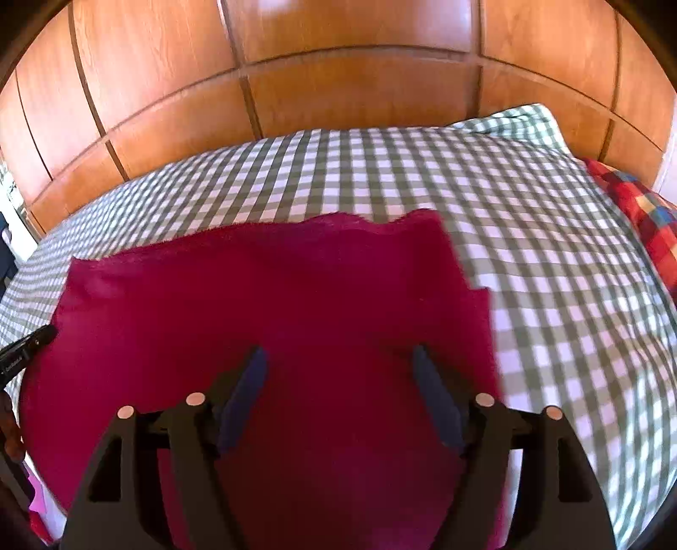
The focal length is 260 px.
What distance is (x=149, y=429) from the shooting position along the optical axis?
0.060 metres

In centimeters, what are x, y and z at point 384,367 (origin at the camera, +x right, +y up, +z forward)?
(2.4, -4.4, 13.1)

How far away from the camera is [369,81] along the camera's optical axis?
32.1cm

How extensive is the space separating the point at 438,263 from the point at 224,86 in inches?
17.06

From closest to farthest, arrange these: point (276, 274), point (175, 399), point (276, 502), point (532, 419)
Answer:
1. point (532, 419)
2. point (276, 502)
3. point (175, 399)
4. point (276, 274)

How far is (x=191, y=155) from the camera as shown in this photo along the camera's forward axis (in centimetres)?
41.8

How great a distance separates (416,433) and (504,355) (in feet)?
0.244

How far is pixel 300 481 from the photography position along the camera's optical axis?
10.1 centimetres

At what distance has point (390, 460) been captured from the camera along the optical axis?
0.104 m

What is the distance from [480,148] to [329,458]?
38.6 cm

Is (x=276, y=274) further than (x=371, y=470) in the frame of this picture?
Yes

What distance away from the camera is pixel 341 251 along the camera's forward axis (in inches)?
6.91

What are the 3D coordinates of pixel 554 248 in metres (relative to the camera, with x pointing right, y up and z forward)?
(0.202, 0.031, 0.184)

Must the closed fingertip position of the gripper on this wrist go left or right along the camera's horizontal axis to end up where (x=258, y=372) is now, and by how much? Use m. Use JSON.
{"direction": "left", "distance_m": 0.036}

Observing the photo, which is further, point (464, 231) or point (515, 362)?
point (464, 231)

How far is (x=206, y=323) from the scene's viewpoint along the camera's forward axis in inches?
6.12

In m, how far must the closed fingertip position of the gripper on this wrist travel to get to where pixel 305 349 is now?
0.023

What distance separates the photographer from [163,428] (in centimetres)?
6.2

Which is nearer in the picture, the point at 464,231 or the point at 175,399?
the point at 175,399

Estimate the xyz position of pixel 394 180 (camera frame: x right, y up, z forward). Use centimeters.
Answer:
(5.8, 10.7, 25.7)

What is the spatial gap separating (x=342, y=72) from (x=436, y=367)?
41.7 centimetres

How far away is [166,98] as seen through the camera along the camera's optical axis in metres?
0.316

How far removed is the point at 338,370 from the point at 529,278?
161 millimetres

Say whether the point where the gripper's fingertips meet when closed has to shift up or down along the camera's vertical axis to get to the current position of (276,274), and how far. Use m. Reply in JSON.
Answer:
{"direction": "up", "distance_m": 0.042}

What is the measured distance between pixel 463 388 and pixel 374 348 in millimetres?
63

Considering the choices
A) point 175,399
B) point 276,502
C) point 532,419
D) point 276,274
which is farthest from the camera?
point 276,274

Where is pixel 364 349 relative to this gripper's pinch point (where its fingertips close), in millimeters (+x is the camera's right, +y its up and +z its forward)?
(13, 1, 9)
